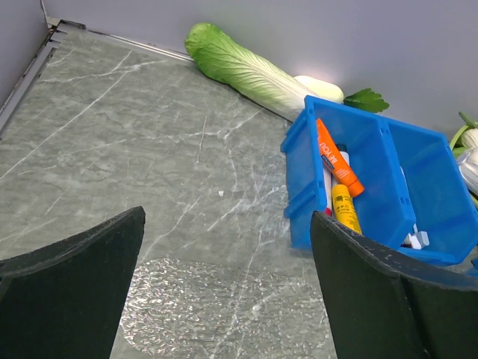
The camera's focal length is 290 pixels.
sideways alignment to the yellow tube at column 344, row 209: right 174 mm
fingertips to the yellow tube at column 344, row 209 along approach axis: 184 mm
